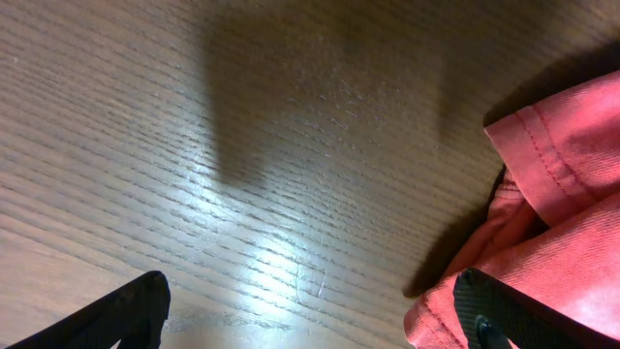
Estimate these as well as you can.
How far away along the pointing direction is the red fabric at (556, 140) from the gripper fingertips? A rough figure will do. 4 cm along the approach axis.
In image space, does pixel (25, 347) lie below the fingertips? Yes.
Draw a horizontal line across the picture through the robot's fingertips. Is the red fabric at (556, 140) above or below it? The red fabric at (556, 140) appears above the robot's fingertips in the picture.
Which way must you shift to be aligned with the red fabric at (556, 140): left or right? Going by the photo, right.
